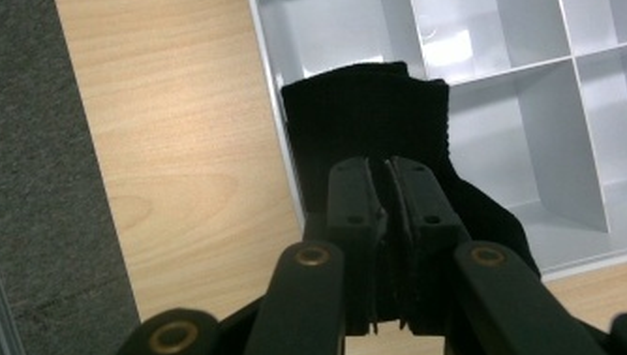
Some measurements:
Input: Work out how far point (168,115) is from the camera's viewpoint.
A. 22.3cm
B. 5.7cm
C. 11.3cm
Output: A.
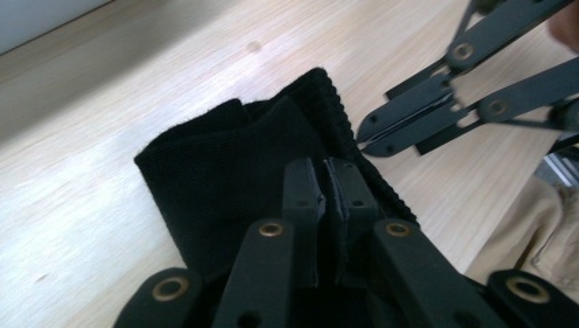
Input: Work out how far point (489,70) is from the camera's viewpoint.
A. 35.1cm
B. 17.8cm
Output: B.
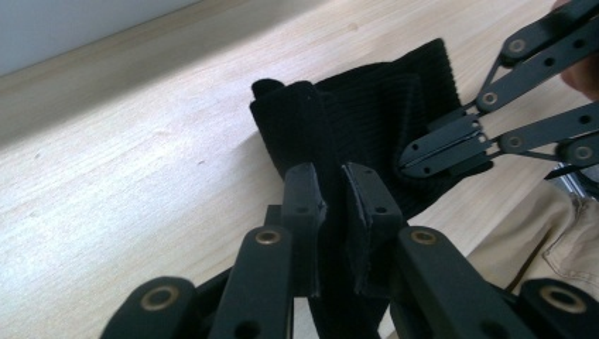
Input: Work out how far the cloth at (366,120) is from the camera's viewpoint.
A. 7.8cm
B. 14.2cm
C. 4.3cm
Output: B.
